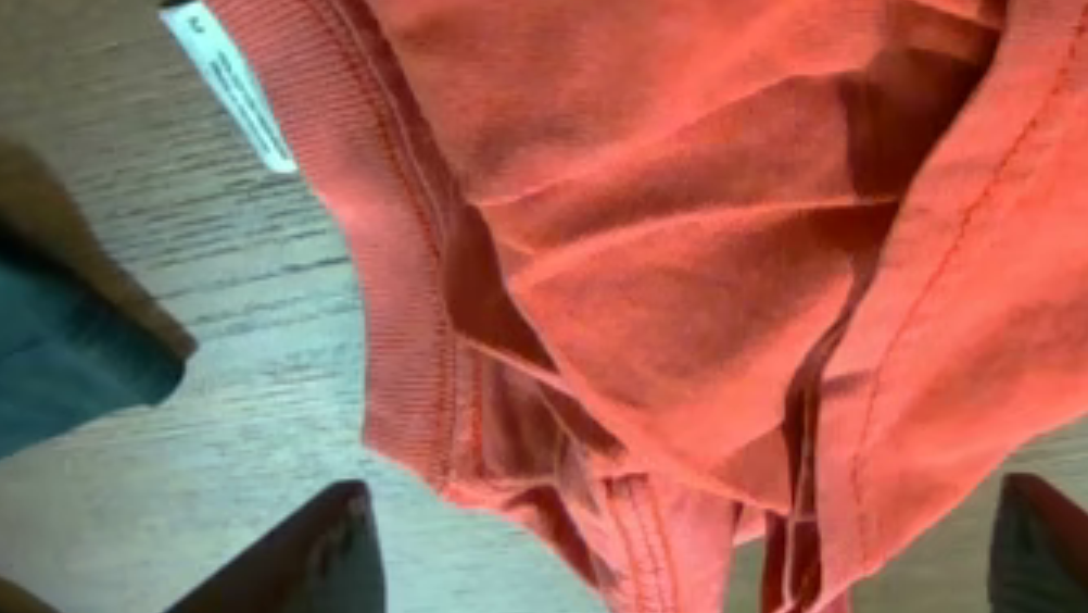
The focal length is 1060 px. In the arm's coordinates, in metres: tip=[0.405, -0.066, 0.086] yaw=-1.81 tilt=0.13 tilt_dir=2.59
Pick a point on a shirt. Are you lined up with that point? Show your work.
Shirt: at (724, 223)
Spot straight below the gripper: (702, 175)
Error right in the picture ≈ 0.003 m
Error up in the picture ≈ -0.008 m
Picture right, in the arm's axes = (cos(yaw), sin(yaw)) = (cos(-1.81), sin(-1.81)) = (-0.237, -0.972)
Picture up, in the arm's axes = (-sin(yaw), cos(yaw)) = (0.972, -0.237)
Move = error right × picture right + error up × picture up = 0.003 × (-0.237, -0.972) + (-0.008) × (0.972, -0.237) = (-0.008, -0.001) m
New position = tip + move = (0.405, -0.066) + (-0.008, -0.001) = (0.397, -0.067) m
Distance to move = √((-0.008)² + (-0.001)²) = 0.008 m
Lined up (within 0.02 m)? 0.008 < 0.02, so yes
